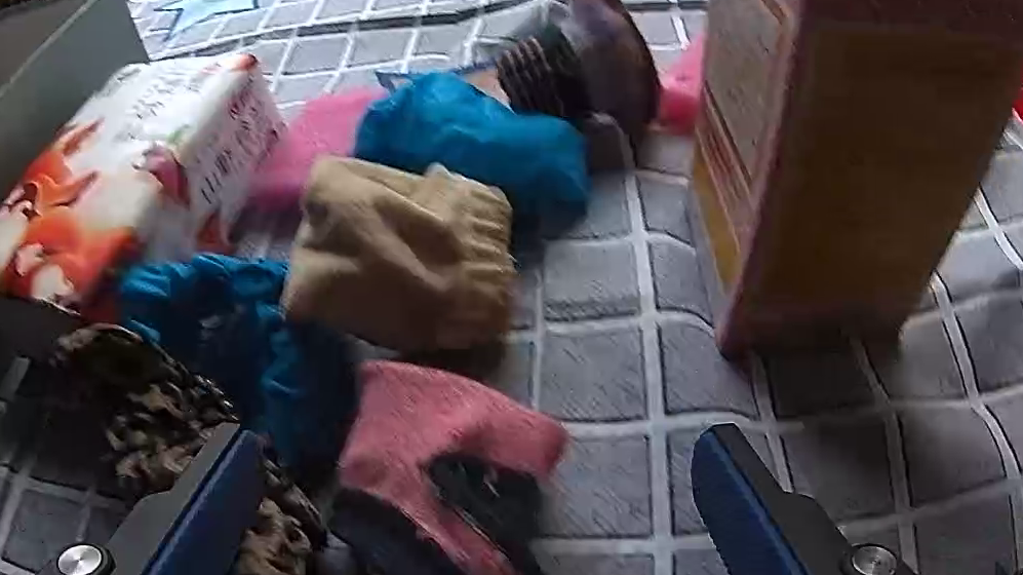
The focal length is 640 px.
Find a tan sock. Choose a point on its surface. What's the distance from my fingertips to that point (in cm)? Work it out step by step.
Where the fingertips would meet: pixel (478, 437), depth ≈ 12.9 cm
Tan sock: pixel (398, 259), depth ≈ 17.5 cm
Forward = object depth − fingertip depth = 17.5 − 12.9 = 4.6 cm
Right of the fingertips ≈ -2.2 cm
Down from the fingertips ≈ -3.7 cm
Straight-line distance = √(forward² + right² + down²) = √(4.6² + (-2.2)² + (-3.7)²) = 6.3 cm
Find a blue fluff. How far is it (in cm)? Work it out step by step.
Pixel: (438, 120)
Edge pixels: (375, 102), (589, 193)
Size in the image = √((589 − 375)² + (193 − 102)²) = 233 px
Actual size ≈ 9.0 cm
Distance = focal length × actual size / size in the image = 640 × 9.0 / 233 = 24.7 cm
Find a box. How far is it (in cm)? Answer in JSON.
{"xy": [871, 28], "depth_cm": 10.7}
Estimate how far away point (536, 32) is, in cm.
25.7
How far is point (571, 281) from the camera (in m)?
0.234
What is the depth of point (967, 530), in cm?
14.4
